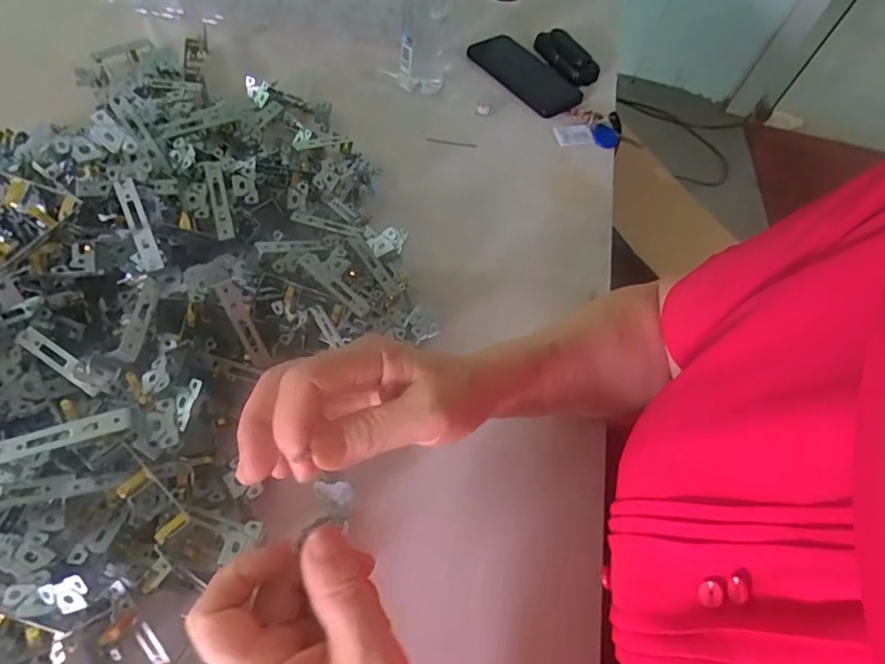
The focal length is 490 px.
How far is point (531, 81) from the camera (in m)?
0.653
